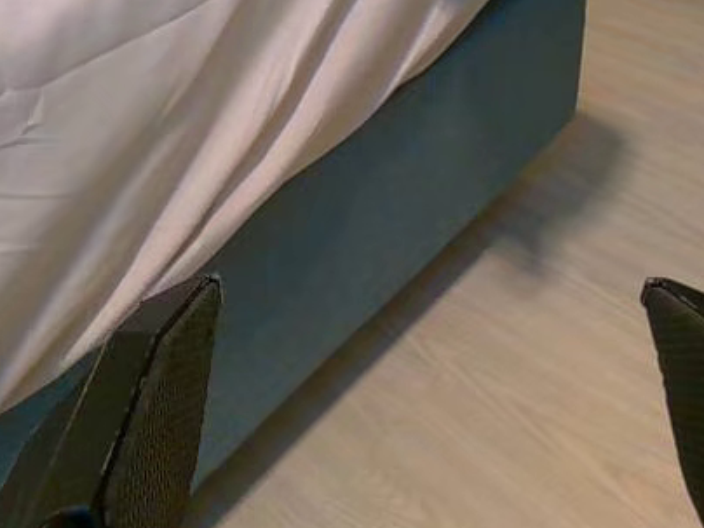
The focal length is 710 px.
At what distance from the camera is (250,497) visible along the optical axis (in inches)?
25.27

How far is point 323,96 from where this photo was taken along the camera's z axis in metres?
0.39

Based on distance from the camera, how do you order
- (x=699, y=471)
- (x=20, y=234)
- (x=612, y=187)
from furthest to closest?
(x=612, y=187), (x=20, y=234), (x=699, y=471)

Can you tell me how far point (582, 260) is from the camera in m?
0.76

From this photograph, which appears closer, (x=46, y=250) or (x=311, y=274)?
(x=46, y=250)

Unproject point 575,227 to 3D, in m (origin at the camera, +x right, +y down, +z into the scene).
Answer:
(0.252, -0.042, 0.792)

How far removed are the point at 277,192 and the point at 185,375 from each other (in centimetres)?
34.0

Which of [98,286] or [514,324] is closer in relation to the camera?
[98,286]

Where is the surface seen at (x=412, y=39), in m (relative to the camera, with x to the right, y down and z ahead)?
(0.037, -0.140, 0.432)

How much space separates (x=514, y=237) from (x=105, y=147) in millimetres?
561

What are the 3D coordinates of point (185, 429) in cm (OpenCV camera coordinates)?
(-2.1, 2.1, 9.1)

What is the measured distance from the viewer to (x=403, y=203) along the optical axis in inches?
21.40

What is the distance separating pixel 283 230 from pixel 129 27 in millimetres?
177

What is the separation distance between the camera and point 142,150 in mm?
328

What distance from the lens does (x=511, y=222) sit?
0.81 m

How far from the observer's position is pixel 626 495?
598 mm

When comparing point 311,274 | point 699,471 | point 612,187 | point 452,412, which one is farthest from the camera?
point 612,187

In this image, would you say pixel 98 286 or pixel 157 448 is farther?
pixel 98 286

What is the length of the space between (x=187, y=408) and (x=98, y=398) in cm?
1.7

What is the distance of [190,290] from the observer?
10.0 centimetres

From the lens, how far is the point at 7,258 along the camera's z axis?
0.991ft

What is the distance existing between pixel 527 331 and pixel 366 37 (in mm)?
405

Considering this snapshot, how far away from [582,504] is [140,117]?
0.48 m
